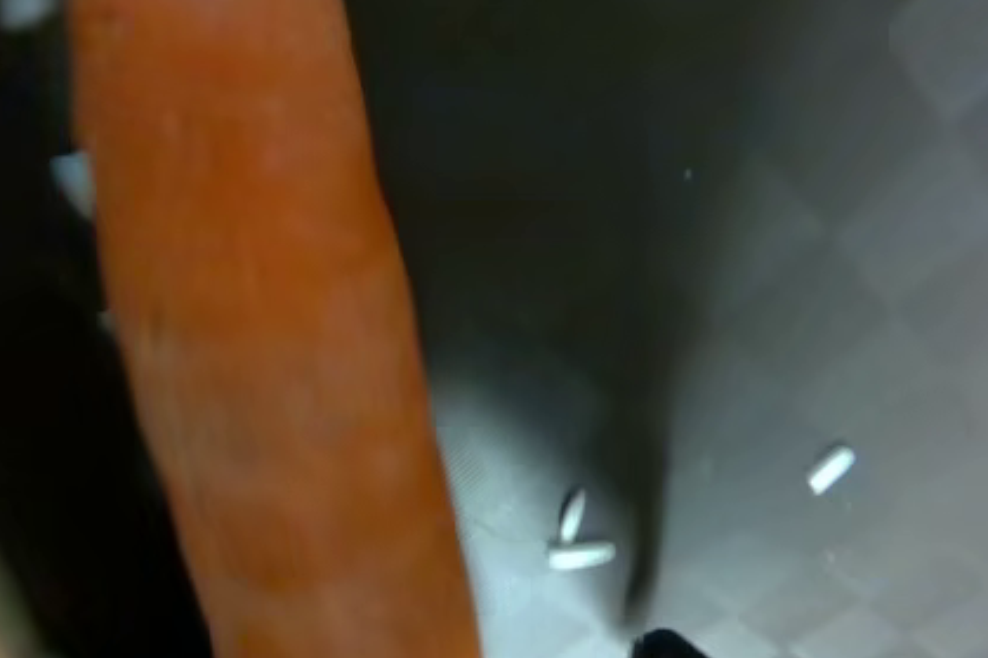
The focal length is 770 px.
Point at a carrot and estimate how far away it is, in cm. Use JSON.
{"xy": [251, 248], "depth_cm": 5.7}
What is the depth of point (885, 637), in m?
0.10
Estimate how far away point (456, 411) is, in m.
0.08
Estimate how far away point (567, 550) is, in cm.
9.0
